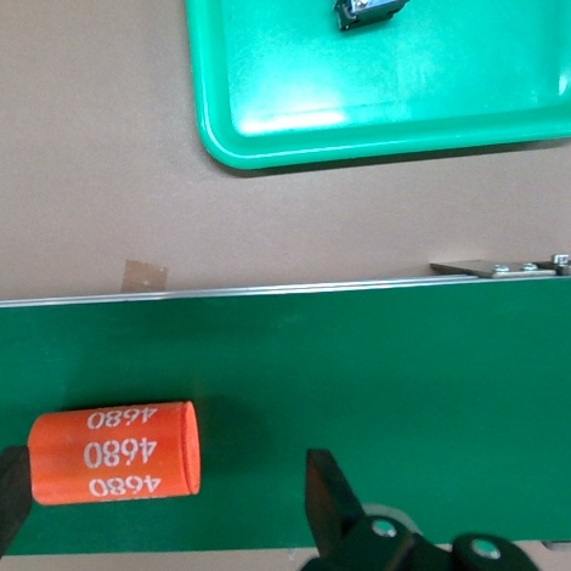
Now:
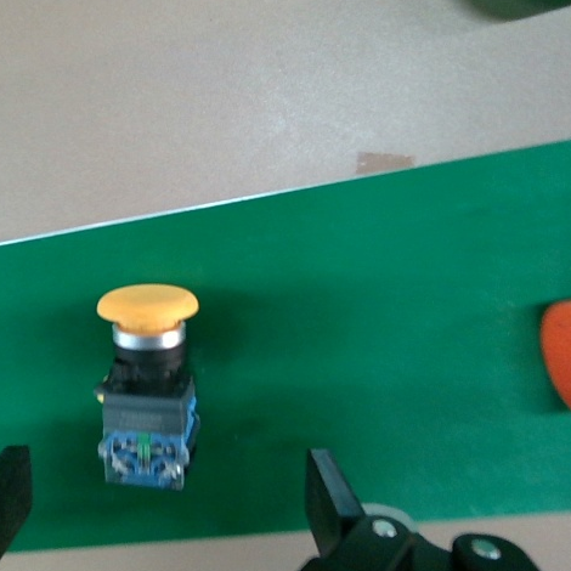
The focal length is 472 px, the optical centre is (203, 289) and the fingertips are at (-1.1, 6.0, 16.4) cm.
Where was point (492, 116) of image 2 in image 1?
[225, 245]
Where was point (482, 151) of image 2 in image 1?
[217, 270]
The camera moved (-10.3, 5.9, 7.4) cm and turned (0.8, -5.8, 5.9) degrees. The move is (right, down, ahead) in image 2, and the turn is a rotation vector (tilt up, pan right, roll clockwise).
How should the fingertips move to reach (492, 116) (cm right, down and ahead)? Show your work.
Match in image 1: (225, 245)
Lens distortion: small
Corrected for the turn = (225, 245) rotated by (-0.8, 5.8, -5.9) degrees = (269, 247)
Disparity in x = 269 − 492 = -223 px
Pixels from centre = 269 − 203 = 66 px
Depth = (focal length × move right − pixels from centre × move ahead) / disparity = (472 × (-10.3) − 66 × 7.4) / (-223) = (-4861.6 − 488.4) / (-223) = -5350 / (-223) = 24.0 cm
Right of the camera ≈ 14.9 cm
Down from the camera ≈ -9.0 cm
Offset = (right, down, depth) − fingertips = (14.9, -9.0, 24.0) − (-1.1, 6.0, 16.4) = (16.0, -15.0, 7.6) cm
Is that point where the fingertips would close? no
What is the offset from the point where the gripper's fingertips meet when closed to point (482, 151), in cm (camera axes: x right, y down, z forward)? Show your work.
Match in image 1: (217, 270)
Lens distortion: small
Corrected for the turn = (217, 270) rotated by (-0.8, 5.8, -5.9) degrees = (263, 273)
Disparity in x = 263 − 482 = -219 px
Pixels from centre = 263 − 203 = 60 px
Depth = (focal length × move right − pixels from centre × move ahead) / disparity = (472 × (-10.3) − 60 × 7.4) / (-219) = (-4861.6 − 444) / (-219) = -5305.6 / (-219) = 24.2 cm
Right of the camera ≈ 14.5 cm
Down from the camera ≈ -7.2 cm
Offset = (right, down, depth) − fingertips = (14.5, -7.2, 24.2) − (-1.1, 6.0, 16.4) = (15.6, -13.2, 7.8) cm
Is that point where the fingertips would close? no
